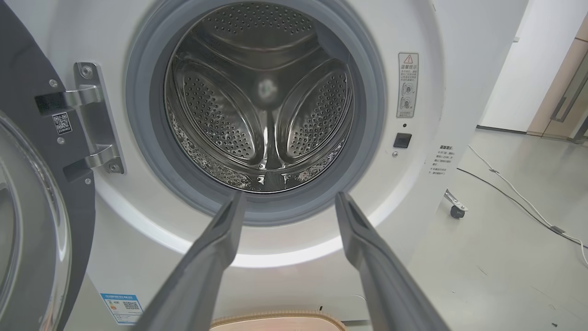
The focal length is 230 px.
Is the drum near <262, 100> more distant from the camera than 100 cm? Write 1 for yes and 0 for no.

0

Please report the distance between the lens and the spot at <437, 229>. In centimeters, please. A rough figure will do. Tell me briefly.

Roughly 91 cm.

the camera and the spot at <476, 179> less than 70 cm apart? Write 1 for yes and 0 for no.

0

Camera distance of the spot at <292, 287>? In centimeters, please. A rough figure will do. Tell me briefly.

Roughly 43 cm.

